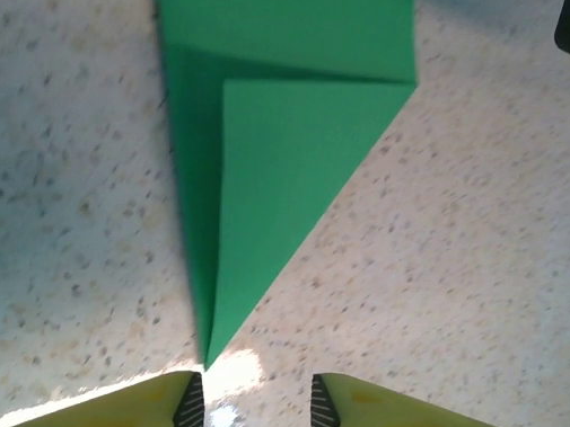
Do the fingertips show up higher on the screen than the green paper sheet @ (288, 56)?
no

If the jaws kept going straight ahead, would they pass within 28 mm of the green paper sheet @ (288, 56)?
no

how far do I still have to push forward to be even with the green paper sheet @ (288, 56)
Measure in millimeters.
104 mm

